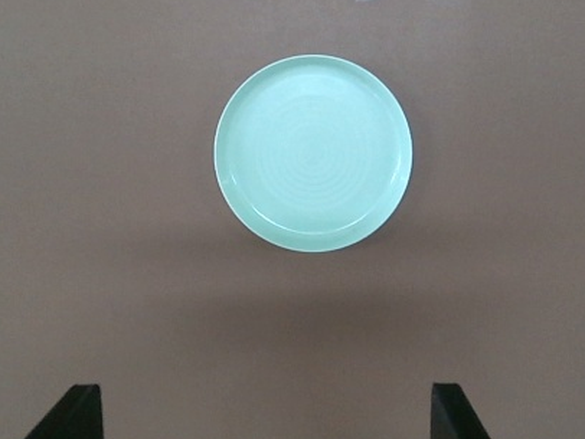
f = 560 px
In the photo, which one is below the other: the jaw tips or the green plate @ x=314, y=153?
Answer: the jaw tips
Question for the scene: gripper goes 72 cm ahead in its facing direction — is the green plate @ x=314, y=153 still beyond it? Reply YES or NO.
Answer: NO
